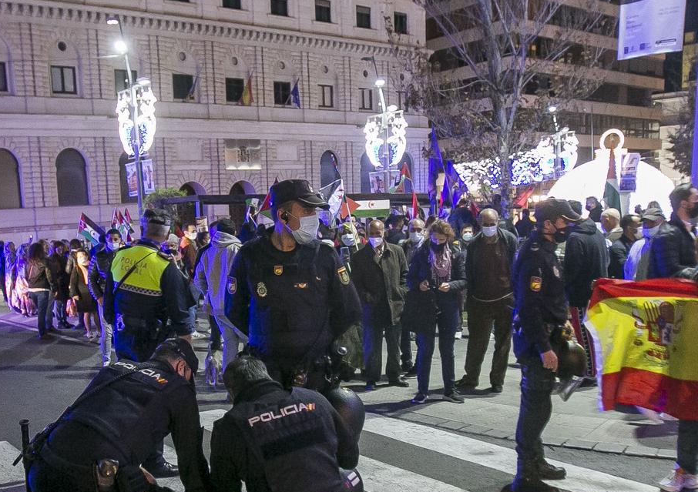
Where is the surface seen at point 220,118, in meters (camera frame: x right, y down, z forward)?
(-8.05, -7.71, 51.23)

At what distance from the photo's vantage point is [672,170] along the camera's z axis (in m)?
71.2

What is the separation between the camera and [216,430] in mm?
3585

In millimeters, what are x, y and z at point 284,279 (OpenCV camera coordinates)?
(-434, 226, 5374)

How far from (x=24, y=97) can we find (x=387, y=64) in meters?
26.9

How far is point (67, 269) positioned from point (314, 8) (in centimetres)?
4431

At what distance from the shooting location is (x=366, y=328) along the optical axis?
34.0 feet

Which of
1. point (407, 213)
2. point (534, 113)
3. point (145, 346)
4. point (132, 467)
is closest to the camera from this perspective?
point (132, 467)

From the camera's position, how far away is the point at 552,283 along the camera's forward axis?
20.0ft

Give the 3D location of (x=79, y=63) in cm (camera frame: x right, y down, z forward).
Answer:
(-1521, -1014, 4622)

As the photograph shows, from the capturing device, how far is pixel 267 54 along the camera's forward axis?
5432cm

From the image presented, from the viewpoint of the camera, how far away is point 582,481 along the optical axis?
20.1 feet

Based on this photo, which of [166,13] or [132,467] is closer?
[132,467]

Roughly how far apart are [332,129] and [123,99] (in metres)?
26.6

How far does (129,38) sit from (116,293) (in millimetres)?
44549

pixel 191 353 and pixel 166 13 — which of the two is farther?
pixel 166 13

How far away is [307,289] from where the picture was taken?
5375 millimetres

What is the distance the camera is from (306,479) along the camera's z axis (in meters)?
3.53

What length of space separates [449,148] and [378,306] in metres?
26.6

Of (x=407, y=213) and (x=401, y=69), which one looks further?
(x=401, y=69)

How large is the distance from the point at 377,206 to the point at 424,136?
3585cm

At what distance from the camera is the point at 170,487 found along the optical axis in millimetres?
6136

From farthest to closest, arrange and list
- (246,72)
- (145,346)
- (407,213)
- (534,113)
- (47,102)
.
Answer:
1. (246,72)
2. (47,102)
3. (534,113)
4. (407,213)
5. (145,346)
